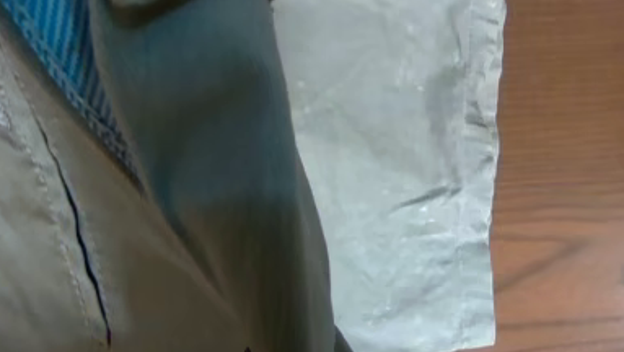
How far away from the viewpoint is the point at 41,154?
0.241 metres

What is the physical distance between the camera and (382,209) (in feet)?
1.058

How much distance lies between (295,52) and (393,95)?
6.4 cm

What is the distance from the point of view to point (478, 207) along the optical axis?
344 millimetres

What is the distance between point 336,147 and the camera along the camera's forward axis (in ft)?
0.989

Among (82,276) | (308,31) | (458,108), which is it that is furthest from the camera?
(458,108)

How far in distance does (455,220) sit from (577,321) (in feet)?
0.453

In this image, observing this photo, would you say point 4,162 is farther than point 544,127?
No

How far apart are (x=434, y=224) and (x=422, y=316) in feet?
0.212

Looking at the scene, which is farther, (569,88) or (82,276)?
(569,88)

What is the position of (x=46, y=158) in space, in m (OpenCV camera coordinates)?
(-0.123, -0.008, 0.241)

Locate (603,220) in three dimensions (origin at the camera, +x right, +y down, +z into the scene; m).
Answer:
(0.204, 0.031, 0.375)

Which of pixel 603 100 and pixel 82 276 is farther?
pixel 603 100

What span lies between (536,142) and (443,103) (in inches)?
2.93

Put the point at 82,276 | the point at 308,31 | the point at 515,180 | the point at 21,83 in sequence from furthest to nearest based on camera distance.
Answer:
the point at 515,180 > the point at 308,31 > the point at 82,276 > the point at 21,83

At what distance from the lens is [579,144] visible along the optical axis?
1.159ft

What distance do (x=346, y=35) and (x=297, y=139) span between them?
6.3 centimetres

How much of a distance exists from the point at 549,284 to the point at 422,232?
113 millimetres

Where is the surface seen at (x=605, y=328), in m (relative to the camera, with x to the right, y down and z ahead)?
(0.219, 0.114, 0.400)

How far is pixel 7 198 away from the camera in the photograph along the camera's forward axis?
0.248 metres

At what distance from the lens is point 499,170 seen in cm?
34.2

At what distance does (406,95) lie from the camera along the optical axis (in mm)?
309

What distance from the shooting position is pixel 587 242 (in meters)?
0.376
